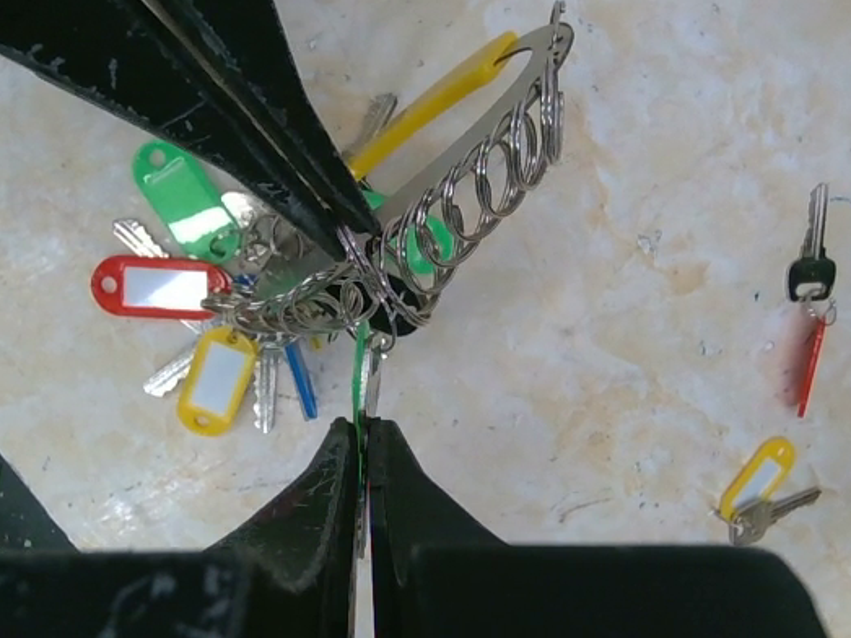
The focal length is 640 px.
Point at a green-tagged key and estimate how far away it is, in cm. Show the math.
Location: (176, 184)
Edges: (147, 143), (227, 259)
Size in the image = √((227 − 147)² + (259 − 143)²) = 141 px
Real size ≈ 4.8 cm
Depth = focal length × real size ÷ size in the image = 640 × 4.8 ÷ 141 = 21.8 cm
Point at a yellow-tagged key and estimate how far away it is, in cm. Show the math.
Location: (222, 363)
Edges: (189, 372), (244, 391)
Size in the image = √((244 − 189)² + (391 − 372)²) = 58 px
Real size ≈ 2.2 cm
Depth = focal length × real size ÷ size in the image = 640 × 2.2 ÷ 58 = 24.3 cm
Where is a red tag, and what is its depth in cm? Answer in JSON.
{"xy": [819, 323], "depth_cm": 28.9}
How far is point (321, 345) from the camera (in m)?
0.253
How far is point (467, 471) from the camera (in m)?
0.277
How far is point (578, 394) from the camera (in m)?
0.280
